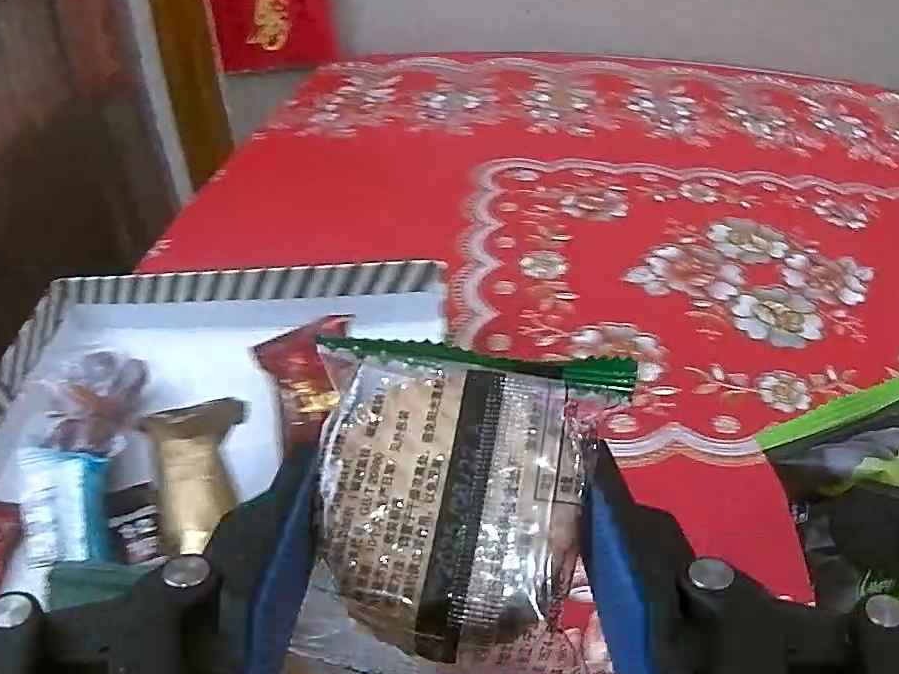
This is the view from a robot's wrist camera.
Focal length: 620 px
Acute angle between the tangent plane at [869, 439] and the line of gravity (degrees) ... 72 deg
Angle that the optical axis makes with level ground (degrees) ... 42 deg
